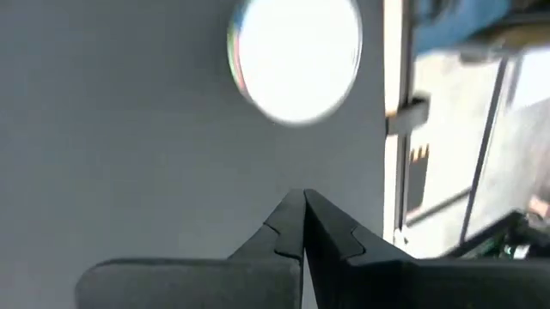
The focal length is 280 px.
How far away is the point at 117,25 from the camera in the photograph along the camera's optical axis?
15.4 cm

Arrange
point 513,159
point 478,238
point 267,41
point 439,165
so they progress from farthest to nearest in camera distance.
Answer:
point 513,159
point 439,165
point 478,238
point 267,41

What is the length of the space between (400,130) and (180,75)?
0.687 ft

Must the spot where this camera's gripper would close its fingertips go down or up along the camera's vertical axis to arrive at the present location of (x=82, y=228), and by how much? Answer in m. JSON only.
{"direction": "down", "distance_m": 0.030}

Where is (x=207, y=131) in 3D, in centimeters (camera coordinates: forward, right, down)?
(19.9, -5.0, -1.8)

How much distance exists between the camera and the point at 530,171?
7.391 feet

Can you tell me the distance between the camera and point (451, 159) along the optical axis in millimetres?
1631

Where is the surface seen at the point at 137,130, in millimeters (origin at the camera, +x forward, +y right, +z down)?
(179, -90, -17)

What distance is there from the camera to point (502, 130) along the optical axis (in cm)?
181.8

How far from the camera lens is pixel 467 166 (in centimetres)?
174.2

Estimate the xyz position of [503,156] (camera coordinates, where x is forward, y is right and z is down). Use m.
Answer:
(1.971, 1.618, -0.003)

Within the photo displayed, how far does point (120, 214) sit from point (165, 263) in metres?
0.19

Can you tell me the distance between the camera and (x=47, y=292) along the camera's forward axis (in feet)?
0.64

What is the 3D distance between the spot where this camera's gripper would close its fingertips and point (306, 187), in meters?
0.15

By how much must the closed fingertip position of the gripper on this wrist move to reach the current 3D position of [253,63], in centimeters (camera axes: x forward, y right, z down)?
(5.2, -2.4, -7.3)

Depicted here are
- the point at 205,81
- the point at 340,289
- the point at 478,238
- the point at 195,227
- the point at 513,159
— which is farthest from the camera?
the point at 513,159

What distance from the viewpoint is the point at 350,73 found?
19.1cm

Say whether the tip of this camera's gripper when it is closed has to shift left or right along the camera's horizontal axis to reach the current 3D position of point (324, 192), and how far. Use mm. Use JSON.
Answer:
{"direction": "right", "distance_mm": 36}

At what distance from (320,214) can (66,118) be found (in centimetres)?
16.1

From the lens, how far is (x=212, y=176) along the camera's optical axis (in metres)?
0.21

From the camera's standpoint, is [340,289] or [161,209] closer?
[340,289]

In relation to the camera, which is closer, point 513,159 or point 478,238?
point 478,238

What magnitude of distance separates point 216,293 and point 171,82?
167mm

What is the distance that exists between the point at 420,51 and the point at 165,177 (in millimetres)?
249

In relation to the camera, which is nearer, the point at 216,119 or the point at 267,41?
the point at 267,41

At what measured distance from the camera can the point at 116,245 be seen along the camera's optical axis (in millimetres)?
202

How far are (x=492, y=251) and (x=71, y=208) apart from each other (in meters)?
0.55
